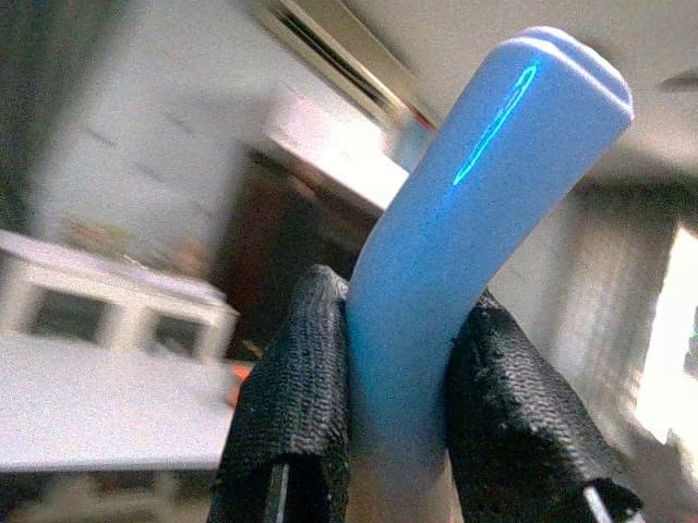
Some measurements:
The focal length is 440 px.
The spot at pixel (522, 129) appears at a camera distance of 66 mm.
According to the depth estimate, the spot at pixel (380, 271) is 73 mm from the camera.
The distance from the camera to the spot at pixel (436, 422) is 75 mm.
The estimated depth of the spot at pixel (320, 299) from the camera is 78 mm.
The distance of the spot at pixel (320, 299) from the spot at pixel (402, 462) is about 32 mm.
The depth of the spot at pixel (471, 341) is 71 mm.
